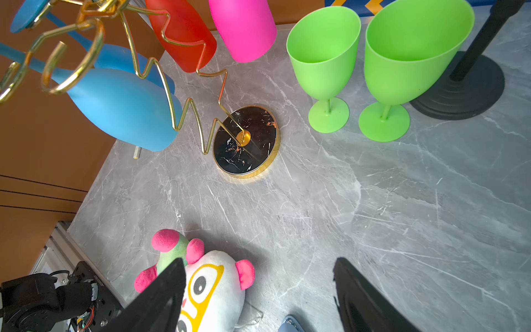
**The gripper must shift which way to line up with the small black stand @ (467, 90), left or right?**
Right

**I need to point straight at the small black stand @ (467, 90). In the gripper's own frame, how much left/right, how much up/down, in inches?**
Right by 12.2 in, then up by 2.0 in

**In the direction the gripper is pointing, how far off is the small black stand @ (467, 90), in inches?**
About 8.7 in

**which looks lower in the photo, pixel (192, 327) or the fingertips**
Pixel (192, 327)

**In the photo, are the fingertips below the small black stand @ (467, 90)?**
Yes

